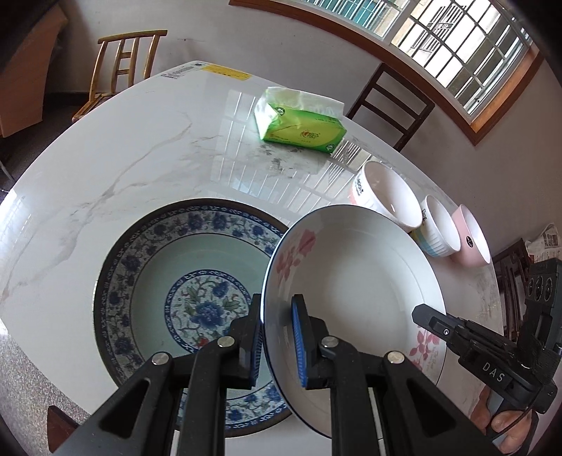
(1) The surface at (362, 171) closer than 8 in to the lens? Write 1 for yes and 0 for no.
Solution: 0
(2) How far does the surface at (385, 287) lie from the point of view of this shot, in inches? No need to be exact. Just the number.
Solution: 7
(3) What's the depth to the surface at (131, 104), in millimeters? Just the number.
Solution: 257
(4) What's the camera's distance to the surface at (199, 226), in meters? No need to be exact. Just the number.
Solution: 0.18
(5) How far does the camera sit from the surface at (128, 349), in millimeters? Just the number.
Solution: 115
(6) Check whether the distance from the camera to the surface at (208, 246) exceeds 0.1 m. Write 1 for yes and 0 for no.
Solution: 1
